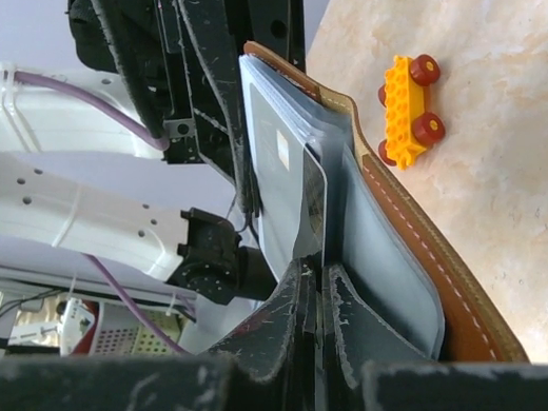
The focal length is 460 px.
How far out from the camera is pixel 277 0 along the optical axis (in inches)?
8.13

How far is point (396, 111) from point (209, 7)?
0.803 feet

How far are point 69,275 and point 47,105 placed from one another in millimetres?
577

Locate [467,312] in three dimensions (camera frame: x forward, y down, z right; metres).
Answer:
(0.084, 0.021, 0.038)

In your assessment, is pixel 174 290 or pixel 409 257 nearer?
pixel 409 257

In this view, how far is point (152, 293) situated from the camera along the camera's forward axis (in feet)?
2.98

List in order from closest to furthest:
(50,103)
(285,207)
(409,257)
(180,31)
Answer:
(409,257) < (285,207) < (180,31) < (50,103)

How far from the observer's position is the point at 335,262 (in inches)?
5.15

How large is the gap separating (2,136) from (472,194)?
355mm

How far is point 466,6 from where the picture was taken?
0.40 meters

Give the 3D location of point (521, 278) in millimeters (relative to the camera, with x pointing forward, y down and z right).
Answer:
(279, 48, 161)

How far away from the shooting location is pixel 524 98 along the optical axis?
1.016ft

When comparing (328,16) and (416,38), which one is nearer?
(416,38)

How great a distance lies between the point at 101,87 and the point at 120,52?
0.07 meters

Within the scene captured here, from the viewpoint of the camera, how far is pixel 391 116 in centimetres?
40.8

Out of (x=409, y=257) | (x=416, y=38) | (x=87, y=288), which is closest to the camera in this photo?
(x=409, y=257)

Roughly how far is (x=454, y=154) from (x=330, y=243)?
0.28 meters

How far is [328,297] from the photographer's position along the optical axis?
106 millimetres

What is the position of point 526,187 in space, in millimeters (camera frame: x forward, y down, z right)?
(291, -13, 172)

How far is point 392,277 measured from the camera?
10.4 cm

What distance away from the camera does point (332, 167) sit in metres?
0.12

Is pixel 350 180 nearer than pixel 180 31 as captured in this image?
Yes

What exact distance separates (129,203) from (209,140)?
0.27 metres
